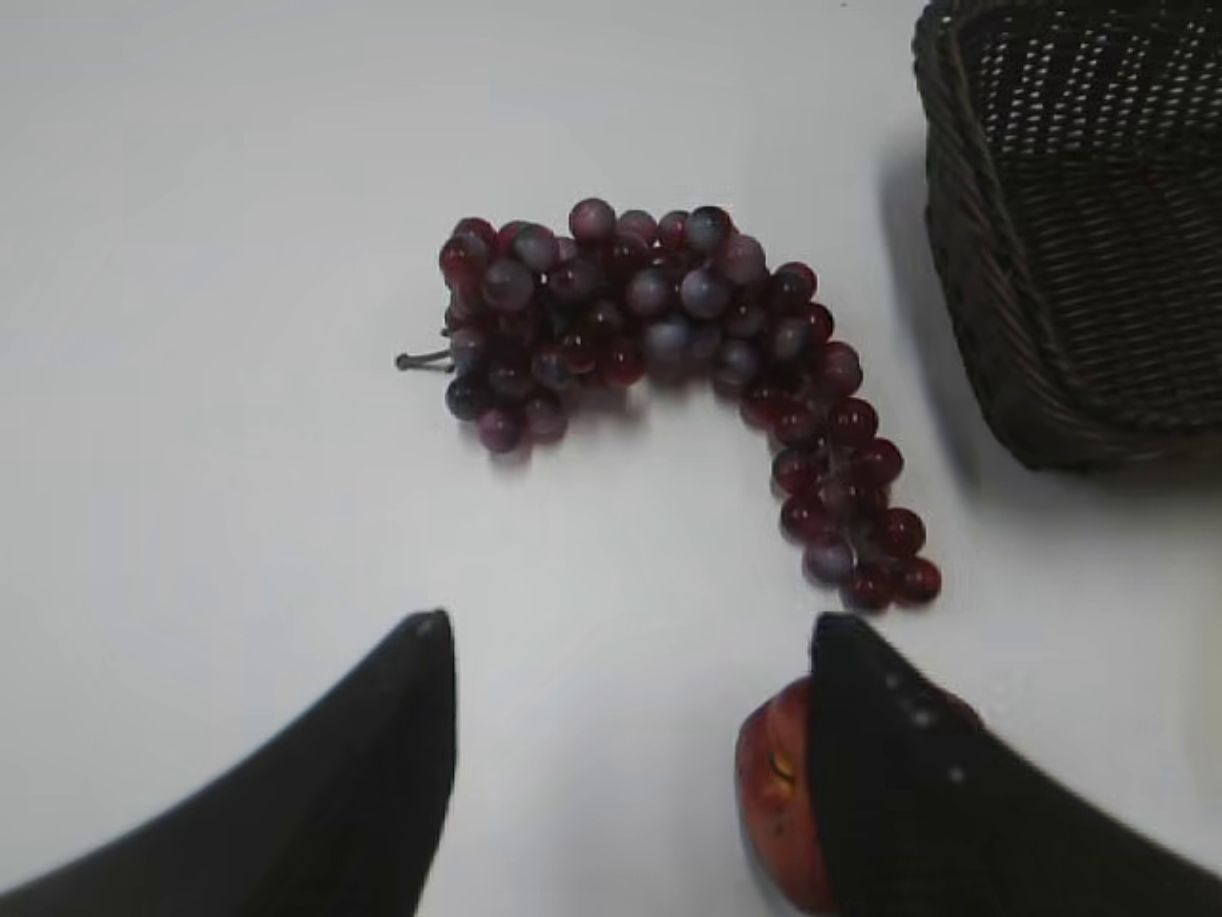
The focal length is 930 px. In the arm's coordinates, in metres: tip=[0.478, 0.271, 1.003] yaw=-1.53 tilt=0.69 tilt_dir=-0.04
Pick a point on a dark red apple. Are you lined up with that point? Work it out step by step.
Dark red apple: pixel (778, 789)
Where the gripper would land if lowered vertically: (580, 727)
Gap right in the picture ≈ 0.062 m
Gap up in the picture ≈ -0.020 m
Picture right, in the arm's axes = (cos(yaw), sin(yaw)) = (cos(-1.53), sin(-1.53)) = (0.041, -0.999)
Picture up, in the arm's axes = (-sin(yaw), cos(yaw)) = (0.999, 0.041)
Move = gap right × picture right + gap up × picture up = 0.062 × (0.041, -0.999) + (-0.020) × (0.999, 0.041) = (-0.017, -0.063) m
Goal = tip + move = (0.478, 0.271) + (-0.017, -0.063) = (0.461, 0.208) m
Length of the move = √((-0.017)² + (-0.063)²) = 0.065 m
Lined up (within 0.02 m)? 0.065 ≥ 0.02, so no
